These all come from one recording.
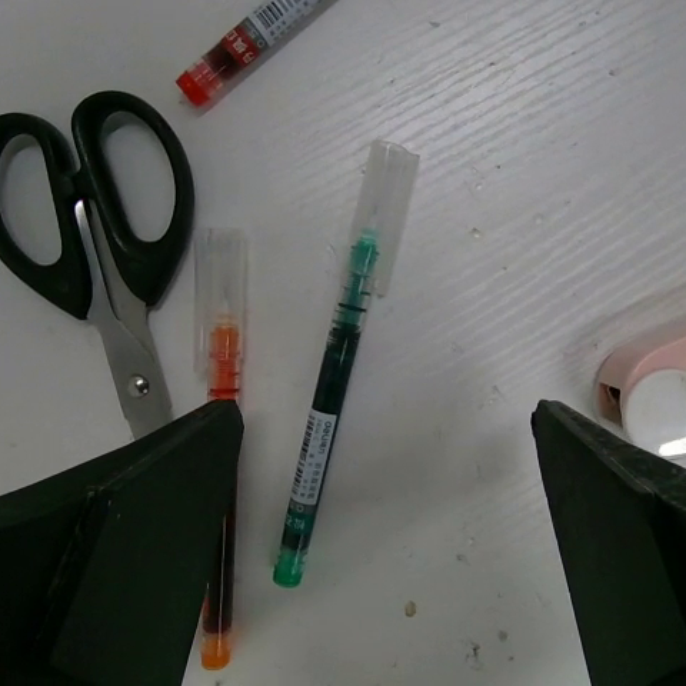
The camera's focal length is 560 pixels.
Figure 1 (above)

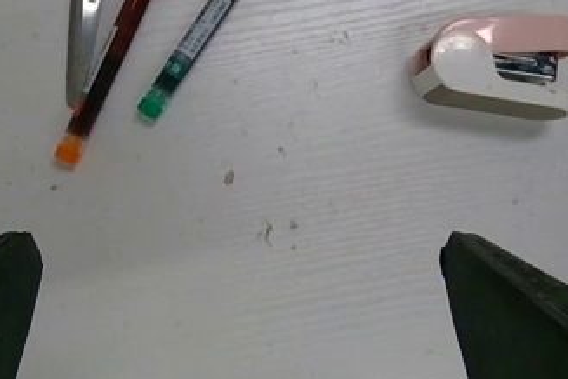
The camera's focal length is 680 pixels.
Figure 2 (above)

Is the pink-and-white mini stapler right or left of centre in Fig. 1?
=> right
